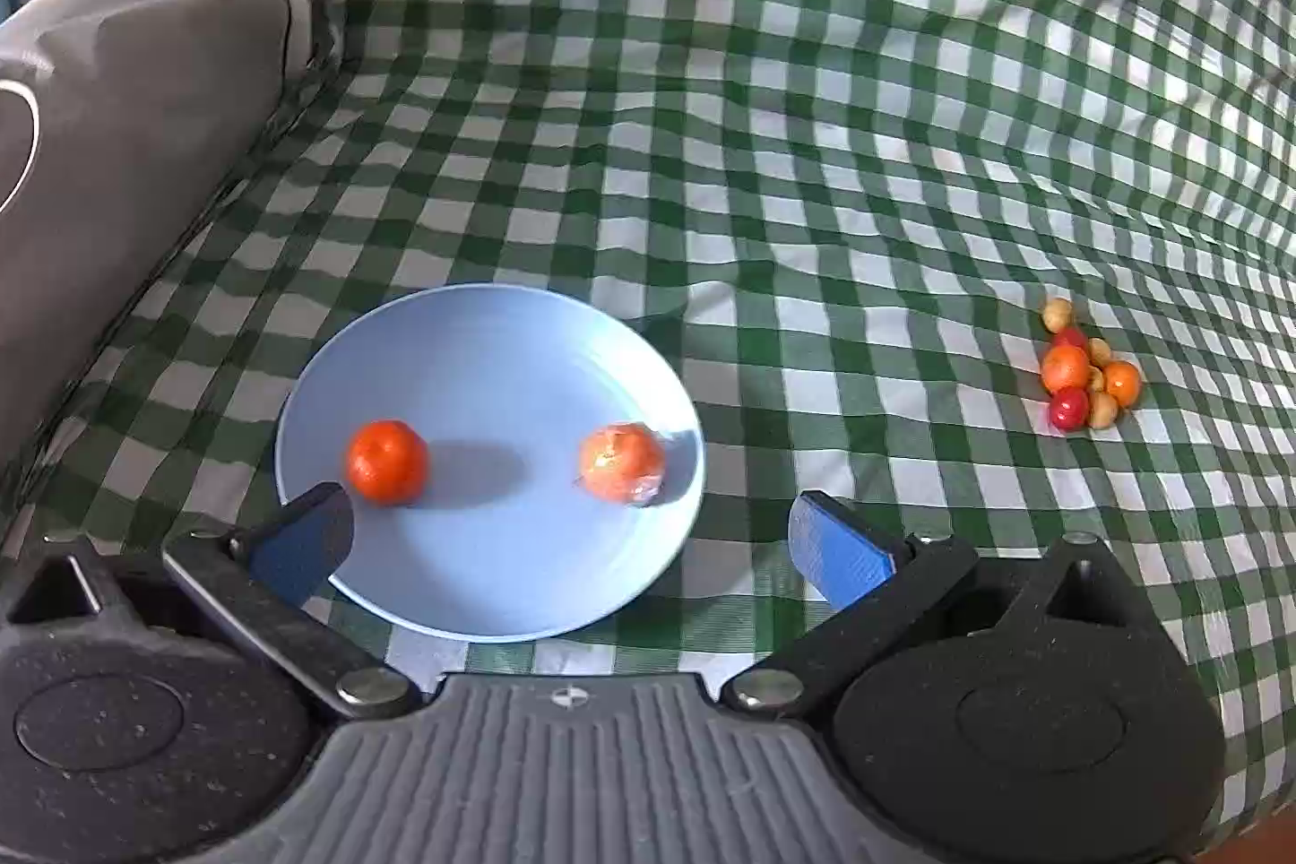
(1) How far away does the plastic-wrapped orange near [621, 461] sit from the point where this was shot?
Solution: 28.1 centimeters.
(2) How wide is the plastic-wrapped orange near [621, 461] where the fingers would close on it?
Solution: 3.7 centimeters.
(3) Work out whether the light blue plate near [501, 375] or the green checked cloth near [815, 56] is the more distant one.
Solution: The green checked cloth.
